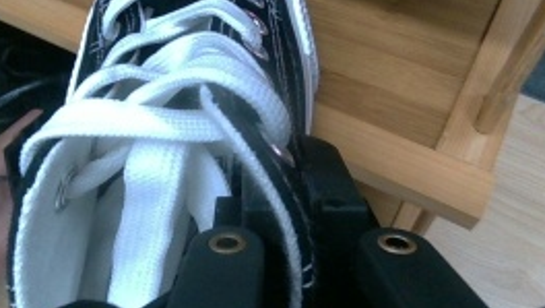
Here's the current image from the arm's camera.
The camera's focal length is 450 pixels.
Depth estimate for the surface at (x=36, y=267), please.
0.093 metres
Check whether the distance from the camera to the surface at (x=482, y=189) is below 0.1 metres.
no
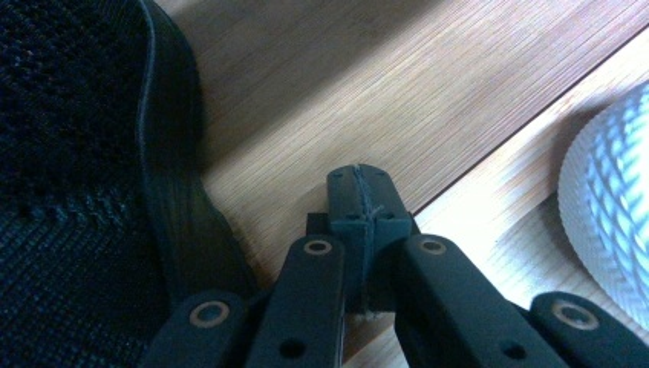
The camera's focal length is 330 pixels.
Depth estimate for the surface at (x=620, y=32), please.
0.115 metres
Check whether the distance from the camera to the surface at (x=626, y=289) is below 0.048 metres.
no
